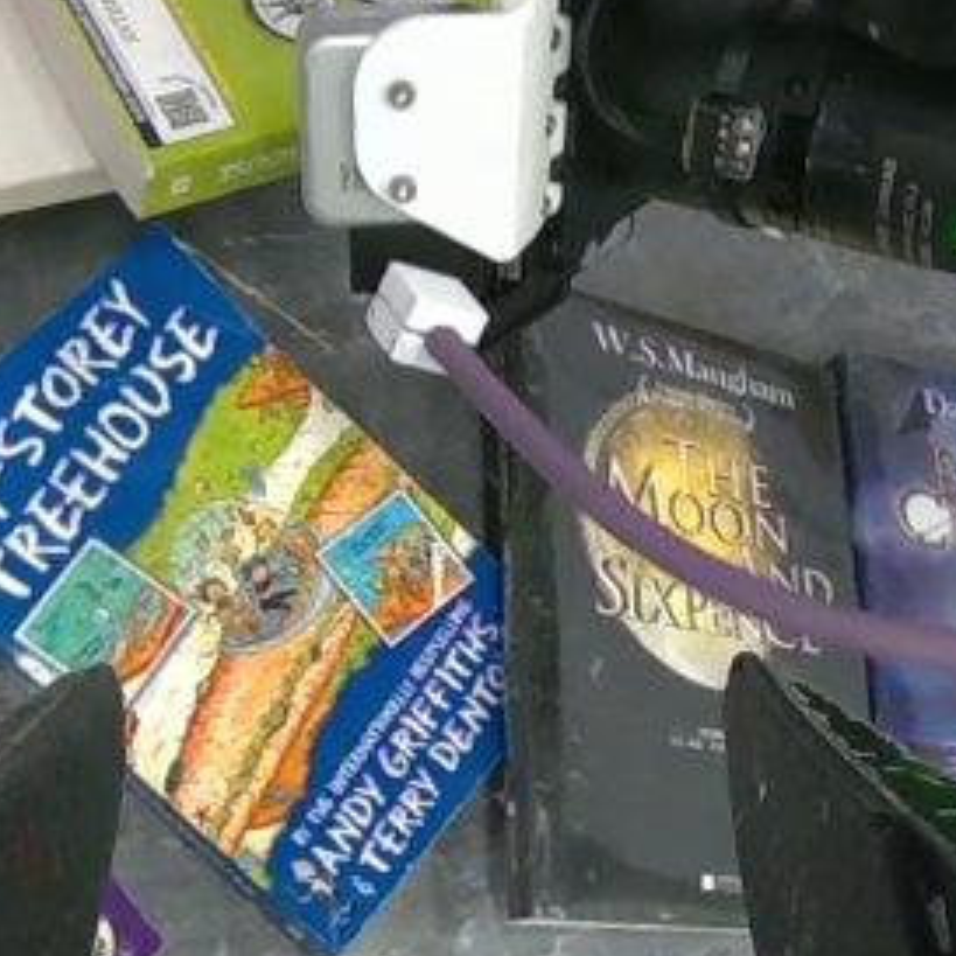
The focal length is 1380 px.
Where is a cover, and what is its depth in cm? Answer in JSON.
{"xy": [145, 502], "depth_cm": 42.1}
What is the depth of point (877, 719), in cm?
49.6
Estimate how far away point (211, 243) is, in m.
0.488
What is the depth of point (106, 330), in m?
0.430
